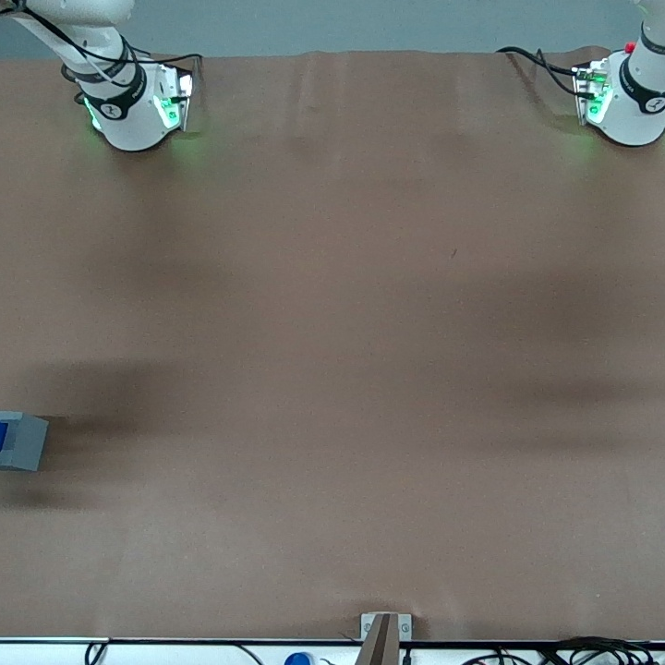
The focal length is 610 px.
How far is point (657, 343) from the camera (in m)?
1.121
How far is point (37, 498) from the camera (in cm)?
104.4
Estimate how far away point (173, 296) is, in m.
1.177
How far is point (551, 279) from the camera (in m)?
1.170
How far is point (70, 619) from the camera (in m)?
0.977
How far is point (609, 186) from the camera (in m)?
1.247
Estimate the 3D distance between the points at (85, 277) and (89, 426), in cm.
30.0
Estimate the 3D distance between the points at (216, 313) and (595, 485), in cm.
75.0
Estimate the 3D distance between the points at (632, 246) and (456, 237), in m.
0.343
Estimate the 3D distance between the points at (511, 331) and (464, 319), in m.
0.090
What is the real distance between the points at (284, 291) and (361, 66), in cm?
56.0
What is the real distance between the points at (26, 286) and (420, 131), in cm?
85.1
